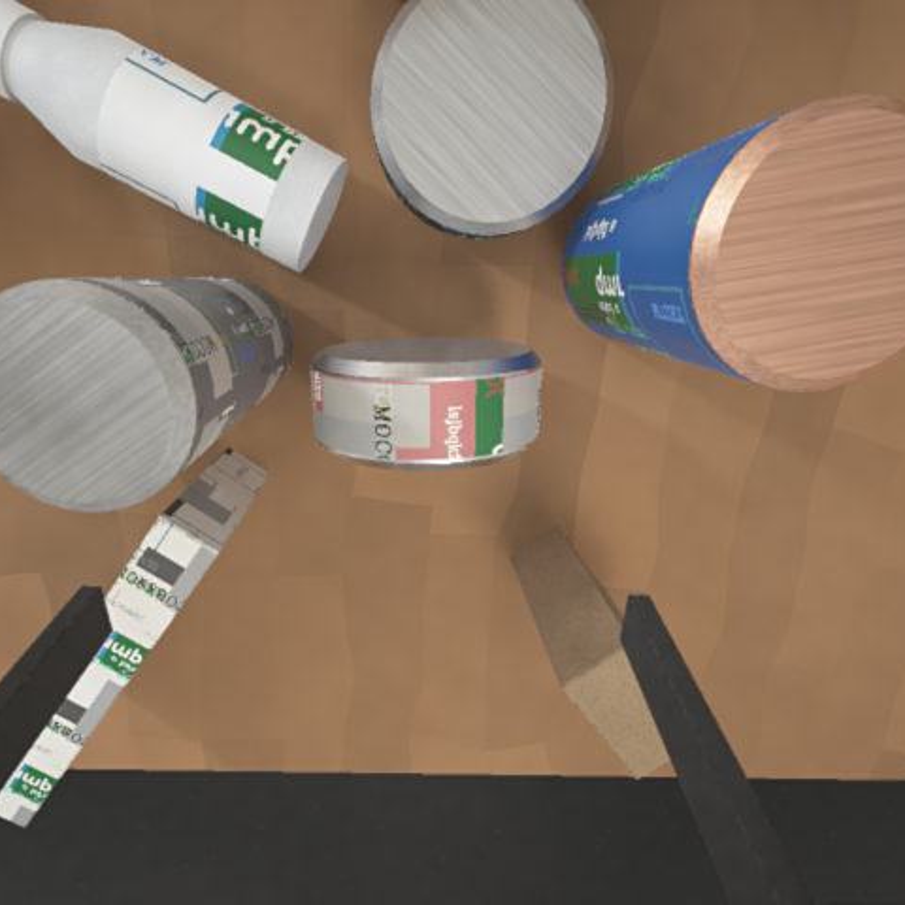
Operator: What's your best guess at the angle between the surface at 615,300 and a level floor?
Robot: 90°
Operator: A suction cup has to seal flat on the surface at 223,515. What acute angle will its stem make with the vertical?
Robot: 90°
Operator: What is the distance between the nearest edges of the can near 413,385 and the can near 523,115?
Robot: 1.6in
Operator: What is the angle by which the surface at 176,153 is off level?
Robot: 12°
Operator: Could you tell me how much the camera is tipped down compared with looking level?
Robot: 72°
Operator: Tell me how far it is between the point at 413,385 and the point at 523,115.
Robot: 4.2in
